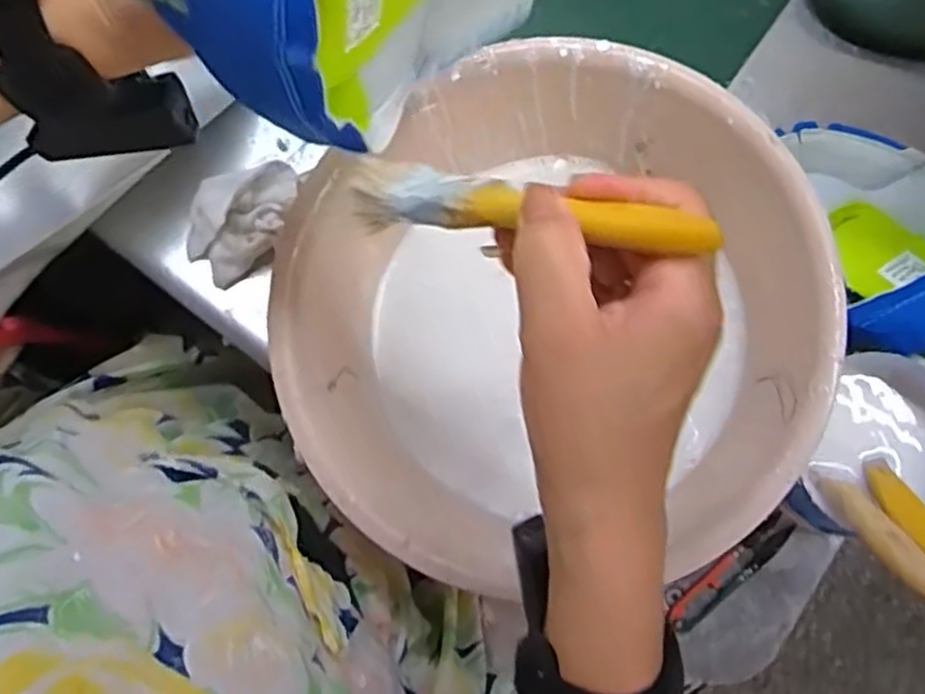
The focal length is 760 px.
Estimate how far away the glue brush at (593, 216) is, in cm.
28.4
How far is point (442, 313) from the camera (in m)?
0.408
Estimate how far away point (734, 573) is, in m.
0.489
